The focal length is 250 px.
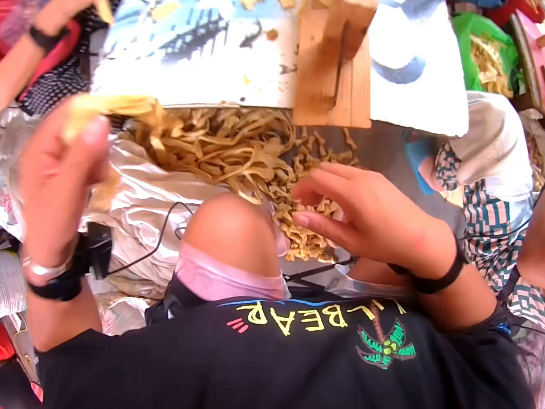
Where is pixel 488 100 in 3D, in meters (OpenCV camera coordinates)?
(0.423, -0.214, 0.326)

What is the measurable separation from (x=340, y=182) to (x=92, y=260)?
25.6cm

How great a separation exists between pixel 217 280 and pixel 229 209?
99 millimetres

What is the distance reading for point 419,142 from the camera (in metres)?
0.72

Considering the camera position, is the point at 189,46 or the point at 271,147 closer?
the point at 189,46

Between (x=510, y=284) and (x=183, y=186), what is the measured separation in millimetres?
850

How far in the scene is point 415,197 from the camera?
2.518 ft

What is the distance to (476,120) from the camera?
13.78 inches

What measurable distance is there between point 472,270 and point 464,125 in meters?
0.21

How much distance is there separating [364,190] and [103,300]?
2.445 feet

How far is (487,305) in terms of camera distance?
200 millimetres

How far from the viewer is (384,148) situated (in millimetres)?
761

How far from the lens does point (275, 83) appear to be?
0.29 metres

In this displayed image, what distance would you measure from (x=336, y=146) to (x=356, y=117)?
51.6 centimetres

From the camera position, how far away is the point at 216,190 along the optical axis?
0.65 metres

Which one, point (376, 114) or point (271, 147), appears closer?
point (376, 114)

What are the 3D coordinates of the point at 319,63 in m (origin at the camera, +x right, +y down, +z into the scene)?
(0.053, -0.162, 0.254)

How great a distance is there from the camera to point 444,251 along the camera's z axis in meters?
0.19

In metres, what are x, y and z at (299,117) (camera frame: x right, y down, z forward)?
(0.029, -0.095, 0.261)

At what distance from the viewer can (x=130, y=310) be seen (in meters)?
0.58
